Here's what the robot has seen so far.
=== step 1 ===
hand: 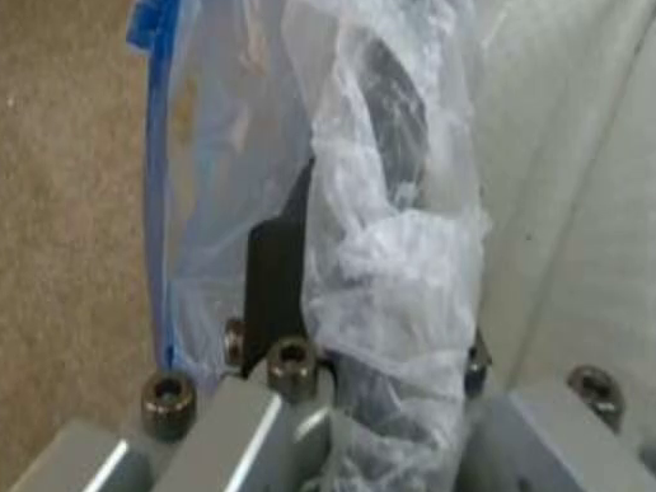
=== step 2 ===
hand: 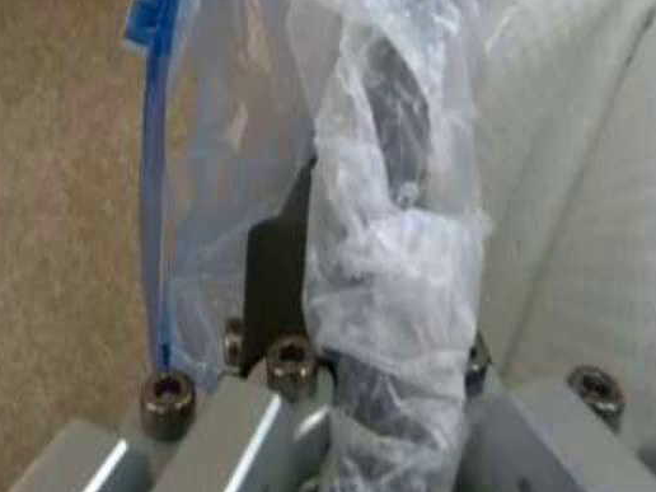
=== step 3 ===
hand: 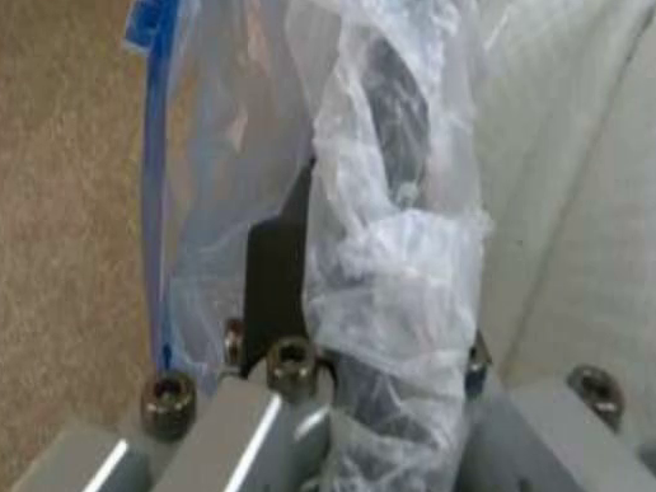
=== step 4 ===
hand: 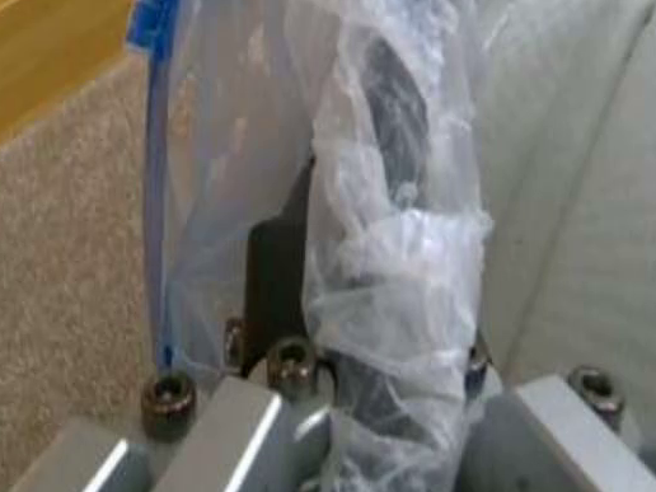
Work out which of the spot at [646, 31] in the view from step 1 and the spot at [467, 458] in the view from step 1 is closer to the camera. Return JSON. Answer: {"answer": "spot at [467, 458] in the view from step 1"}
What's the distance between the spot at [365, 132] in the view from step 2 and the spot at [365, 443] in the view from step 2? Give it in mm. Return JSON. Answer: {"answer_mm": 37}
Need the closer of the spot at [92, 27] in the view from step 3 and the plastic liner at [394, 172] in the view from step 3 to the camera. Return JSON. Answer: {"answer": "plastic liner at [394, 172] in the view from step 3"}
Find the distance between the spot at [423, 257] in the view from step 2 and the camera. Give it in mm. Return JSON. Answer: {"answer_mm": 100}
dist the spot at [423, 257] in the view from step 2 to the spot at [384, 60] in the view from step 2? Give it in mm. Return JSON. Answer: {"answer_mm": 25}
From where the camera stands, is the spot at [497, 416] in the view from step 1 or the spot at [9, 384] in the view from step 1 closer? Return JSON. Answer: {"answer": "spot at [497, 416] in the view from step 1"}
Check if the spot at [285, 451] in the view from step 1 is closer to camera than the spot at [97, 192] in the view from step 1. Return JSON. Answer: {"answer": true}
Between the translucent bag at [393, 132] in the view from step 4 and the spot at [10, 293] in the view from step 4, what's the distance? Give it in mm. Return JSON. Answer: {"answer_mm": 356}
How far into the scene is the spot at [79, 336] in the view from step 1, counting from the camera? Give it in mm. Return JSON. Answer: {"answer_mm": 457}
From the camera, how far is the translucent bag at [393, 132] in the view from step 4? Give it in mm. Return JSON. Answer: {"answer_mm": 107}
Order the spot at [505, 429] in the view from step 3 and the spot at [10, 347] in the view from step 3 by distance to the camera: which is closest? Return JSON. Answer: {"answer": "spot at [505, 429] in the view from step 3"}
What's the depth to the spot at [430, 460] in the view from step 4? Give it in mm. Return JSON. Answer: {"answer_mm": 99}
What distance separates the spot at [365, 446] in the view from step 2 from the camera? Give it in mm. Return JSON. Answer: {"answer_mm": 96}
